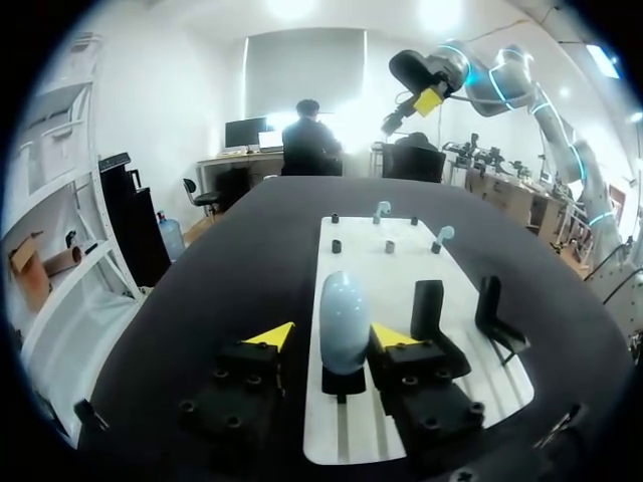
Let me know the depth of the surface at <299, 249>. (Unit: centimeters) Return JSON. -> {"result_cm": 24.8}
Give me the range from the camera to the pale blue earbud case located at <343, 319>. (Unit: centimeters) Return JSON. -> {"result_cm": 8.7}
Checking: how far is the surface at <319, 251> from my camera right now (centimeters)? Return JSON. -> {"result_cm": 23.5}
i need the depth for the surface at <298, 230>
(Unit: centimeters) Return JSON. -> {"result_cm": 29.5}
